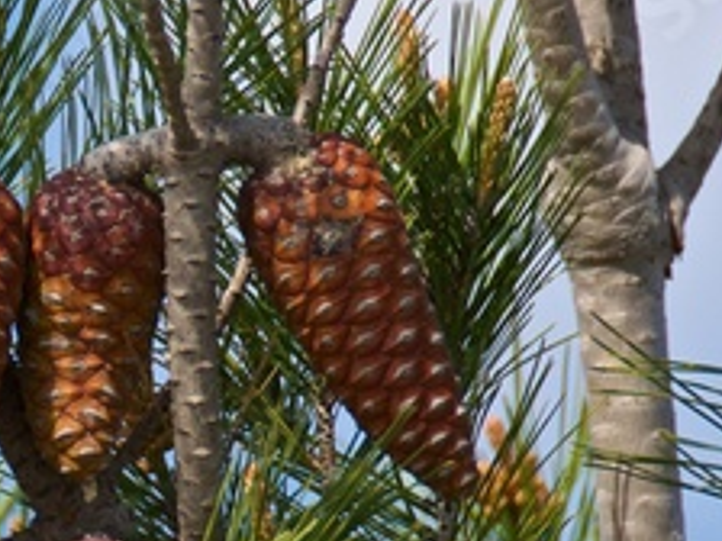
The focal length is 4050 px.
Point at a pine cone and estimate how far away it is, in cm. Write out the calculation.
Location: (362, 304)
Opposite edges: (288, 162), (456, 497)
Size in pixels = √((456 − 288)² + (497 − 162)²) = 375 px
Physical size ≈ 9.6 cm
Distance = focal length × physical size ÷ size in pixels = 4050 × 9.6 ÷ 375 = 103.7 cm
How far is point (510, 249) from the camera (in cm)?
117.3
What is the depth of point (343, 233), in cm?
103.3
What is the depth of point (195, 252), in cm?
103.3
